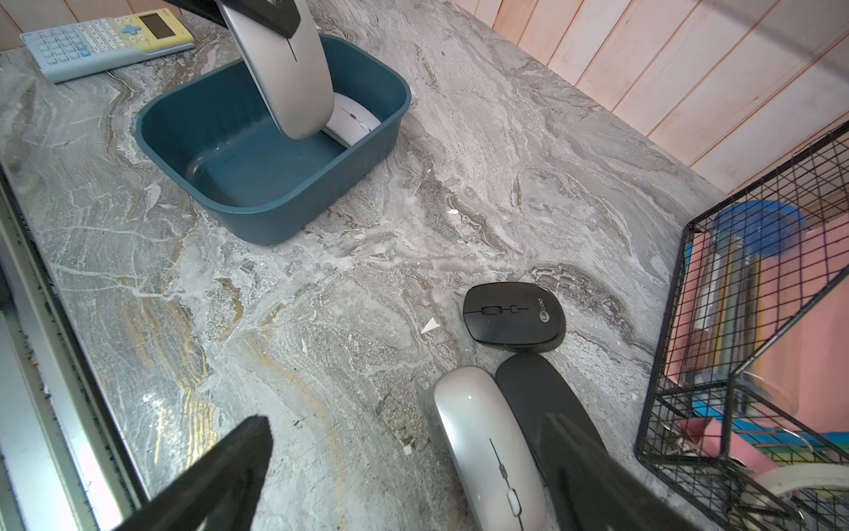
From the jaws, how far left or right is the glossy silver computer mouse at [491, 454] (mm)? Roughly is fine. right: 58 millimetres
Need the left-right offset of the black mouse at [514, 317] wrt the fingertips. Give it in mm. Roughly is fine. right: 92 millimetres
how far in front of the tool tip is the black mouse at [514, 317], along the approach
Give it in mm. Roughly is fine. 151 millimetres
